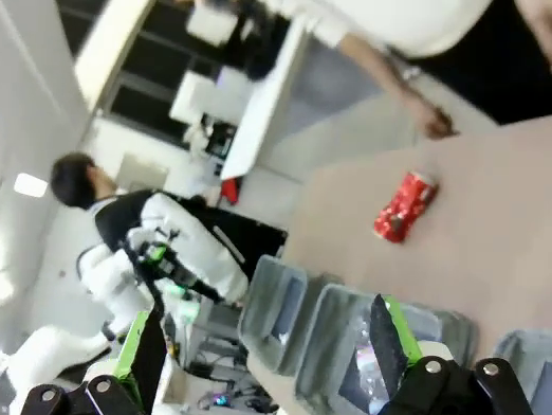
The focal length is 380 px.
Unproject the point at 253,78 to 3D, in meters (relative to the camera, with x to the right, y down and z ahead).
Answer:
(-0.130, -0.766, 2.228)

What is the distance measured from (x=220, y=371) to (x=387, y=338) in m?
2.476

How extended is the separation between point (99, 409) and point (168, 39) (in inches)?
236.98

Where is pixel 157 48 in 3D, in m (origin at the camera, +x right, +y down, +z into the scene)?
(-1.786, -2.435, 5.387)

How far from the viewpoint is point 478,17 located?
456 mm

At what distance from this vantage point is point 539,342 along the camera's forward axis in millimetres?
304

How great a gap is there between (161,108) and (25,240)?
2780mm

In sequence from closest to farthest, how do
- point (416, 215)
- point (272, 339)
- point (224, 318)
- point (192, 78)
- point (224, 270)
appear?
point (416, 215)
point (272, 339)
point (224, 270)
point (224, 318)
point (192, 78)

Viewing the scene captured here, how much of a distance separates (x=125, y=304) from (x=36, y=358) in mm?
267

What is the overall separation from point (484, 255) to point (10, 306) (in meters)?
4.928

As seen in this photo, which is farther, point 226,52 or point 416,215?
point 226,52

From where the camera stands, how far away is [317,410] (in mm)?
595

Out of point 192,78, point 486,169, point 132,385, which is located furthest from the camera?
point 192,78

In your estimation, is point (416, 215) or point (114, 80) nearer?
point (416, 215)

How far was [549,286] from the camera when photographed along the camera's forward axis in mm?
364

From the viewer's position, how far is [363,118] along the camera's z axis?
9.318 ft

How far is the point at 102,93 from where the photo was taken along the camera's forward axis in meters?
5.219

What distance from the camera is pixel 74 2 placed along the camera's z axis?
14.682 ft

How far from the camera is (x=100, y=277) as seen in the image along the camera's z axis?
0.888 m

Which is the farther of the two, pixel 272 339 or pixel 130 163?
pixel 130 163

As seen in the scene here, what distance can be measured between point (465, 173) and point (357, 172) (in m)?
0.332

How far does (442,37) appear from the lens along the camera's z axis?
20.17 inches

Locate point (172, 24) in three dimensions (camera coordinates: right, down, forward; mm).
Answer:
(-1517, -2748, 5249)
